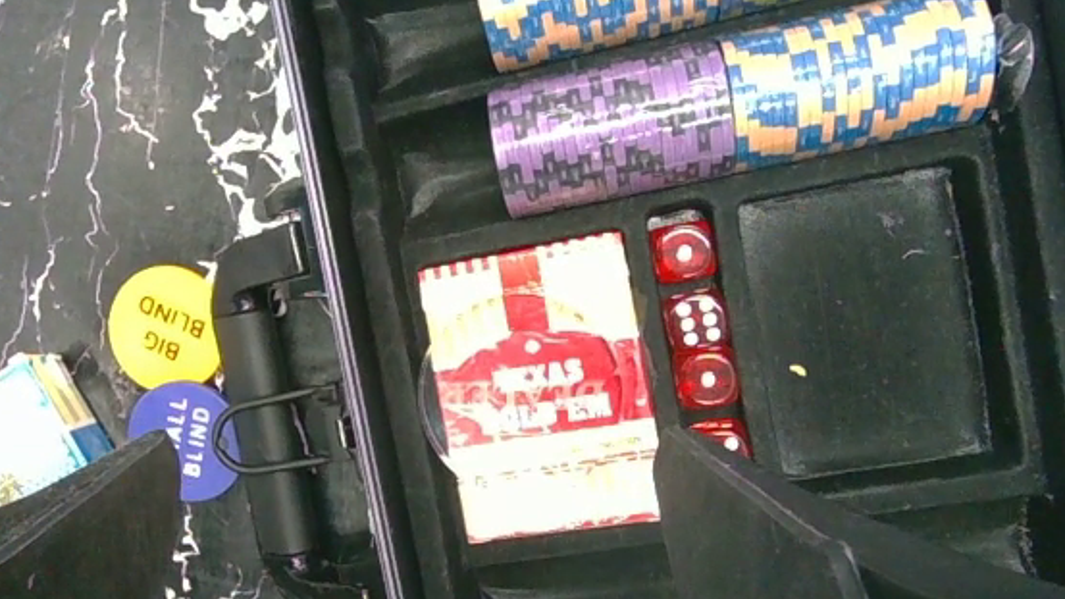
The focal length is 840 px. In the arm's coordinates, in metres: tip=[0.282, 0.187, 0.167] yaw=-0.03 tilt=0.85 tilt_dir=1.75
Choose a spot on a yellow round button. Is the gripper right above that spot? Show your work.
Yellow round button: at (160, 324)
Going straight down, the gripper lands at: (485, 374)
Error right in the picture ≈ -0.129 m
Error up in the picture ≈ 0.014 m
Picture right, in the arm's axes = (cos(yaw), sin(yaw)) = (cos(-0.03), sin(-0.03)) = (1.000, -0.030)
Picture up, in the arm's axes = (-sin(yaw), cos(yaw)) = (0.030, 1.000)
Move = error right × picture right + error up × picture up = -0.129 × (1.000, -0.030) + 0.014 × (0.030, 1.000) = (-0.129, 0.018) m
Goal = tip + move = (0.282, 0.187) + (-0.129, 0.018) = (0.153, 0.205) m
Length of the move = √((-0.129)² + 0.018²) = 0.130 m
Lined up (within 0.02 m)? 0.130 ≥ 0.02, so no
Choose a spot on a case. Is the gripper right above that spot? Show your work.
Case: at (983, 272)
Going straight down, the gripper lands at: (485, 374)
Error right in the picture ≈ 0.148 m
Error up in the picture ≈ 0.031 m
Picture right, in the arm's axes = (cos(yaw), sin(yaw)) = (cos(-0.03), sin(-0.03)) = (1.000, -0.030)
Picture up, in the arm's axes = (-sin(yaw), cos(yaw)) = (0.030, 1.000)
Move = error right × picture right + error up × picture up = 0.148 × (1.000, -0.030) + 0.031 × (0.030, 1.000) = (0.149, 0.027) m
Goal = tip + move = (0.282, 0.187) + (0.149, 0.027) = (0.431, 0.214) m
Length of the move = √(0.149² + 0.027²) = 0.151 m
Lined up (within 0.02 m)? 0.151 ≥ 0.02, so no
